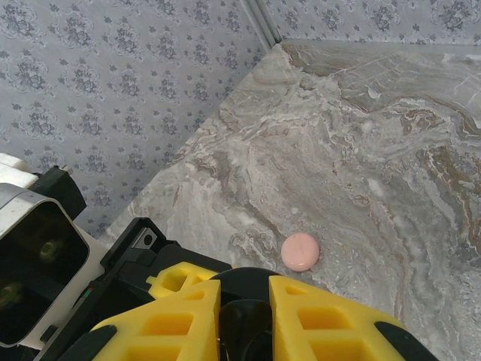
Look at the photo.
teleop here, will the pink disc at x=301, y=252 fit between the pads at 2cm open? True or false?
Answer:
False.
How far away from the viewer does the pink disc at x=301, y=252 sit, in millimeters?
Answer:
Looks like 366mm.
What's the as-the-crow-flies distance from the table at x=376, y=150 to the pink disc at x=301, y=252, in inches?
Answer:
Around 7.2in.
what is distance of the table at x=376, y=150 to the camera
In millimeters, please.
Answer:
The table at x=376, y=150 sits about 417mm away.
